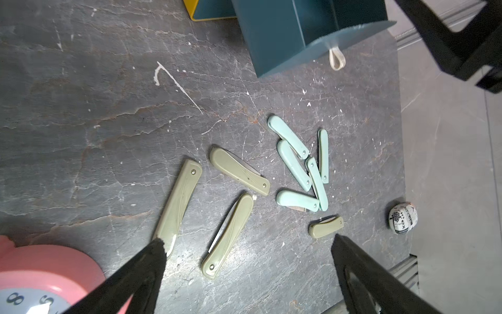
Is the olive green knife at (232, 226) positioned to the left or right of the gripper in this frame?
Left
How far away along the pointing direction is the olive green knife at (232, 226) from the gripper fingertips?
~94 mm
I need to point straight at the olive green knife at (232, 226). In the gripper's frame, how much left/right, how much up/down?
Left by 22 mm, then down by 91 mm
